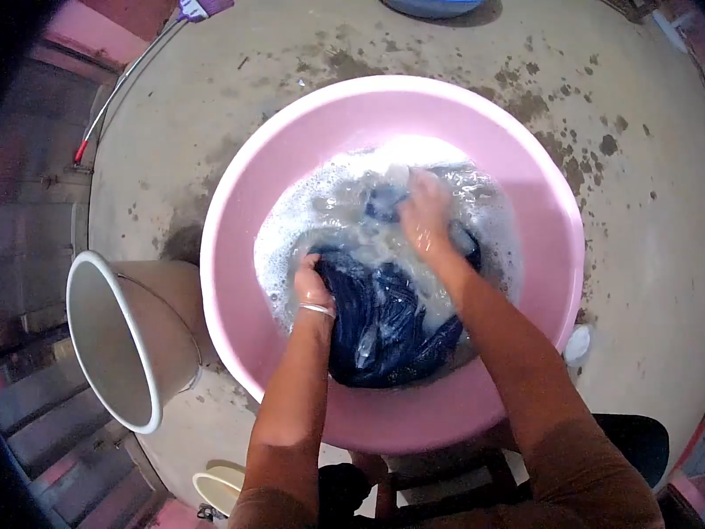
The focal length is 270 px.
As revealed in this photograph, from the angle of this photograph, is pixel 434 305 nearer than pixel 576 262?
No

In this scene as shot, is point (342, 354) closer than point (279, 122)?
No

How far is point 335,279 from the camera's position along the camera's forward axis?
1.496 feet

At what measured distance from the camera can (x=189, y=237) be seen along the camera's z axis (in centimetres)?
59.7

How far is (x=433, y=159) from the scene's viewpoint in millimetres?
432

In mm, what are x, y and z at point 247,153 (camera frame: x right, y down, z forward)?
(-153, -159, 345)

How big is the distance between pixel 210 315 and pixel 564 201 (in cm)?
54.2

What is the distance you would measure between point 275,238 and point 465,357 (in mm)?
417

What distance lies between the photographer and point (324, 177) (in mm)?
478

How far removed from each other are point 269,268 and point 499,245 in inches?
16.30

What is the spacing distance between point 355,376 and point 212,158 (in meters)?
0.604

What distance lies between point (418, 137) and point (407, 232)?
170 millimetres

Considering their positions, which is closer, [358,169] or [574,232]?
[574,232]

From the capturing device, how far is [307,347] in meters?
0.353

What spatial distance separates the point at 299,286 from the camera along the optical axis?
423 millimetres

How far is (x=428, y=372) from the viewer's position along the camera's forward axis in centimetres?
45.1

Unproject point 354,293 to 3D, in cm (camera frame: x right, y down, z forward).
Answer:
(0.4, 4.8, 45.7)

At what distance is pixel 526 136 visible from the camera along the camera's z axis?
0.941 ft

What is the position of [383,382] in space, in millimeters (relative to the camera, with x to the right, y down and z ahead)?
(52, 207, 440)

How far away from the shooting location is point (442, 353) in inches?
17.72

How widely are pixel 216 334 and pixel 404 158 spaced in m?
0.430
